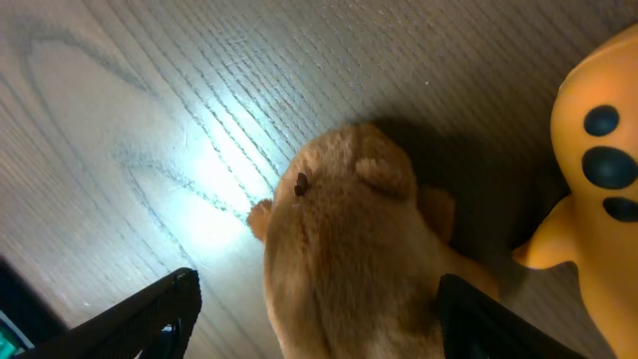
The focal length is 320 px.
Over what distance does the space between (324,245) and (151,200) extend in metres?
0.146

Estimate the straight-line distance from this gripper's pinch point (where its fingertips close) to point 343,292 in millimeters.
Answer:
10

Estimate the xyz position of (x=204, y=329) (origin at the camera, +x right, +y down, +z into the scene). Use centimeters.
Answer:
(-7.6, 10.4, 22.0)

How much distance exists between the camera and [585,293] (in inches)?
5.31

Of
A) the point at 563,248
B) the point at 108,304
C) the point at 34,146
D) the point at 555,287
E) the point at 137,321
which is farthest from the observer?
the point at 108,304

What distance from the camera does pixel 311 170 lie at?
122 mm

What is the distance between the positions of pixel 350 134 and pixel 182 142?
0.109 meters

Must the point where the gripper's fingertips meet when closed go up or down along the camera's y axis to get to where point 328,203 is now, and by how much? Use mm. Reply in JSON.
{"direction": "up", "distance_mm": 26}

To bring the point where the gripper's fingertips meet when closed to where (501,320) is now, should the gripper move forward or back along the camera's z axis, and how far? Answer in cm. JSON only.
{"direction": "back", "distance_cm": 2.8}

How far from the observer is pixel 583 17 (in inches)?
5.20

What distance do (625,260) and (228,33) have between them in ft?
0.614

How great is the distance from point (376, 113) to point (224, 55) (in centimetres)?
8.4

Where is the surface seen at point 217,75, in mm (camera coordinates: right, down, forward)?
(-52, -55, 171)

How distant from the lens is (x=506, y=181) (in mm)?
153

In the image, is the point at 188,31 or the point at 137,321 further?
the point at 188,31

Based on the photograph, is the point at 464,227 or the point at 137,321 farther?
the point at 464,227

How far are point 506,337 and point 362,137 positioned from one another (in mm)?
81

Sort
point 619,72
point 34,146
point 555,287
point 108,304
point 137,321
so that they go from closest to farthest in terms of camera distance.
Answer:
point 137,321, point 619,72, point 555,287, point 34,146, point 108,304

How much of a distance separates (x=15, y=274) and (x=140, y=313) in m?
0.275

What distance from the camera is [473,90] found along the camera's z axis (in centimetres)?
14.7

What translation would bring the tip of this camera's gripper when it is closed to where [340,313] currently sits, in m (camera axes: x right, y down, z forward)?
(0.008, 0.007, 0.005)

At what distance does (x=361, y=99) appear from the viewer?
0.159 meters

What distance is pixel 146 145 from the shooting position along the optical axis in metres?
0.192

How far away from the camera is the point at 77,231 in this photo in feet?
0.737

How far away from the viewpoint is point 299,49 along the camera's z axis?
15.8cm

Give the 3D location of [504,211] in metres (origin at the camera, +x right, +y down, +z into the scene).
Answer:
(0.092, 0.016, 0.156)

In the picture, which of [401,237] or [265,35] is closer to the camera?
[401,237]
